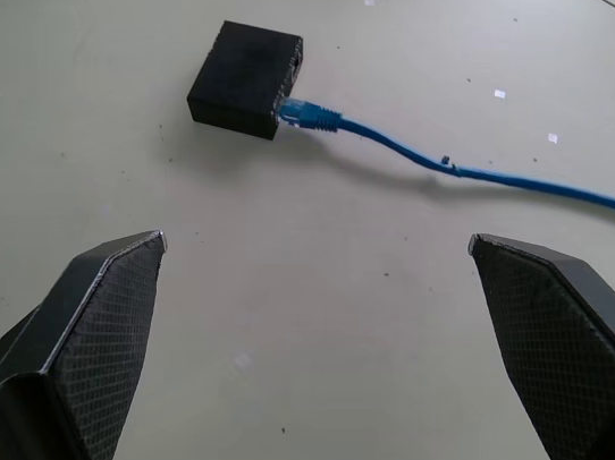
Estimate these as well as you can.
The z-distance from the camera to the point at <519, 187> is 22.5 cm.
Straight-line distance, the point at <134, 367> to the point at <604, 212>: 22.5 cm.
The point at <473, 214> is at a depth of 21.8 cm.
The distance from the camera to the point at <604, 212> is 22.0 cm.
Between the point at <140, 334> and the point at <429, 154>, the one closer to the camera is the point at <140, 334>.
